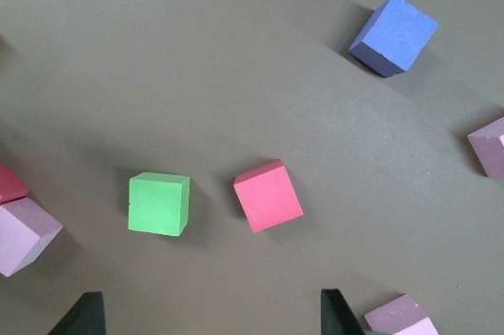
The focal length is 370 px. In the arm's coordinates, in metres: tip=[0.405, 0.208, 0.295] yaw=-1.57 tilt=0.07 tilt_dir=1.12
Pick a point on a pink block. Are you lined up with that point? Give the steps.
Pink block: pixel (264, 189)
Where the gripper would land: (239, 195)
Error right in the picture ≈ 0.028 m
Error up in the picture ≈ 0.006 m
Picture right, in the arm's axes = (cos(yaw), sin(yaw)) = (cos(-1.57), sin(-1.57)) = (0.001, -1.000)
Picture up, in the arm's axes = (-sin(yaw), cos(yaw)) = (1.000, 0.001)
Move = error right × picture right + error up × picture up = 0.028 × (0.001, -1.000) + 0.006 × (1.000, 0.001) = (0.006, -0.028) m
Target = tip + move = (0.405, 0.208) + (0.006, -0.028) = (0.411, 0.180) m
Distance to move = √(0.006² + (-0.028)²) = 0.029 m
Lined up (within 0.02 m)? 0.029 ≥ 0.02, so no
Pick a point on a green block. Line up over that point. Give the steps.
Green block: pixel (157, 194)
Where the gripper would land: (239, 195)
Error right in the picture ≈ -0.089 m
Error up in the picture ≈ 0.002 m
Picture right, in the arm's axes = (cos(yaw), sin(yaw)) = (cos(-1.57), sin(-1.57)) = (0.001, -1.000)
Picture up, in the arm's axes = (-sin(yaw), cos(yaw)) = (1.000, 0.001)
Move = error right × picture right + error up × picture up = -0.089 × (0.001, -1.000) + 0.002 × (1.000, 0.001) = (0.002, 0.089) m
Target = tip + move = (0.405, 0.208) + (0.002, 0.089) = (0.407, 0.297) m
Distance to move = √(0.002² + 0.089²) = 0.089 m
Lined up already (within 0.02 m)? 0.089 ≥ 0.02, so no
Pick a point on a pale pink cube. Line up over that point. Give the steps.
Pale pink cube: pixel (401, 318)
Where the gripper would land: (239, 195)
Error right in the picture ≈ 0.188 m
Error up in the picture ≈ -0.151 m
Picture right, in the arm's axes = (cos(yaw), sin(yaw)) = (cos(-1.57), sin(-1.57)) = (0.001, -1.000)
Picture up, in the arm's axes = (-sin(yaw), cos(yaw)) = (1.000, 0.001)
Move = error right × picture right + error up × picture up = 0.188 × (0.001, -1.000) + (-0.151) × (1.000, 0.001) = (-0.151, -0.188) m
Target = tip + move = (0.405, 0.208) + (-0.151, -0.188) = (0.254, 0.020) m
Distance to move = √((-0.151)² + (-0.188)²) = 0.241 m
Lined up already (within 0.02 m)? 0.241 ≥ 0.02, so no
